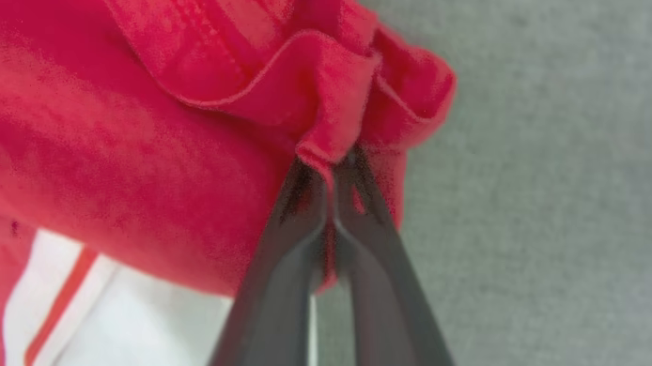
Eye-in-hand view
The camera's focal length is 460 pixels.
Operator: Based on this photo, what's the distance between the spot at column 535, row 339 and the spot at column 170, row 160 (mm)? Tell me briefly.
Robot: Straight line: 120 mm.
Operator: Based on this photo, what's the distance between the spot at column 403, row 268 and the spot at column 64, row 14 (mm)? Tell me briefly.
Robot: Straight line: 86 mm.
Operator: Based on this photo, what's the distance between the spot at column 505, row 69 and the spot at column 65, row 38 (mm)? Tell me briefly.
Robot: Straight line: 95 mm.
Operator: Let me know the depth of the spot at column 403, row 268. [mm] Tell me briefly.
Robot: It's roughly 73 mm from the lens.
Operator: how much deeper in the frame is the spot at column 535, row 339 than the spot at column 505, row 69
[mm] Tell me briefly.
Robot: It's 44 mm deeper.
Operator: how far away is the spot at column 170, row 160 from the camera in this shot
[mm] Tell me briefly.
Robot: That's 97 mm.
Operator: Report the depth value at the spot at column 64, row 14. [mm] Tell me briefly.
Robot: It's 94 mm away.
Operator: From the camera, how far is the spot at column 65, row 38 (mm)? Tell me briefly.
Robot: Its depth is about 93 mm.
